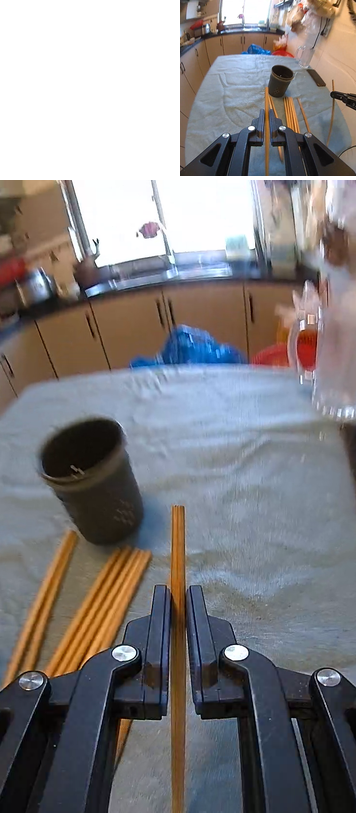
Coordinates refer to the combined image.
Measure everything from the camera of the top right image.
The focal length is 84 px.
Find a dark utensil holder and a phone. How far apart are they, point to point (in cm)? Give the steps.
Dark utensil holder: pixel (280, 82), depth ~ 26.8 cm
Phone: pixel (316, 79), depth ~ 45.3 cm
Offset across the image ~ 27.0 cm
Depth offset = 45.3 - 26.8 = 18.5 cm
Total distance = sqrt(offset across the image**2 + depth offset**2) = sqrt(27.0**2 + 18.5**2) = 32.7 cm
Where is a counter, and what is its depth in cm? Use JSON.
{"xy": [240, 94], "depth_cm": 30.9}
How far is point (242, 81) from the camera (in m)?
0.361
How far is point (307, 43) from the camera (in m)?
0.715
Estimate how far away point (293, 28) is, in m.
0.829
